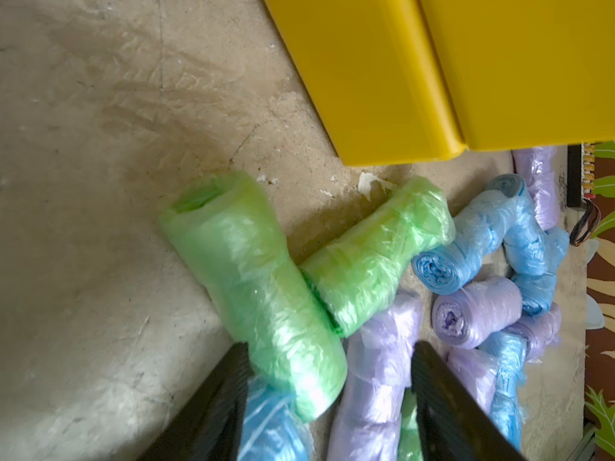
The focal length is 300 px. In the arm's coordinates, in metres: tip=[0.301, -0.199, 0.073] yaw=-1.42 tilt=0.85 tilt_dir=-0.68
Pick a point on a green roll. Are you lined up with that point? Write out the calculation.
Green roll: pixel (250, 279)
Where the gripper would land if it went straight down: (280, 328)
Offset right in the picture ≈ -0.013 m
Offset up in the picture ≈ 0.020 m
Picture right, in the arm's axes = (cos(yaw), sin(yaw)) = (cos(-1.42), sin(-1.42)) = (0.150, -0.989)
Picture up, in the arm's axes = (-sin(yaw), cos(yaw)) = (0.989, 0.150)
Move = offset right × picture right + offset up × picture up = -0.013 × (0.150, -0.989) + 0.020 × (0.989, 0.150) = (0.018, 0.016) m
Target = tip + move = (0.301, -0.199) + (0.018, 0.016) = (0.319, -0.183) m
Distance to move = √(0.018² + 0.016²) = 0.024 m
Lined up (within 0.02 m)? 0.024 ≥ 0.02, so no
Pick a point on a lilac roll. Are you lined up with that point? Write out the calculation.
Lilac roll: pixel (377, 368)
Where the gripper would land if it went straight down: (280, 328)
Offset right in the picture ≈ 0.061 m
Offset up in the picture ≈ -0.035 m
Picture right, in the arm's axes = (cos(yaw), sin(yaw)) = (cos(-1.42), sin(-1.42)) = (0.150, -0.989)
Picture up, in the arm's axes = (-sin(yaw), cos(yaw)) = (0.989, 0.150)
Move = offset right × picture right + offset up × picture up = 0.061 × (0.150, -0.989) + (-0.035) × (0.989, 0.150) = (-0.025, -0.066) m
Target = tip + move = (0.301, -0.199) + (-0.025, -0.066) = (0.276, -0.265) m
Distance to move = √((-0.025)² + (-0.066)²) = 0.071 m
Lined up (within 0.02 m)? 0.071 ≥ 0.02, so no
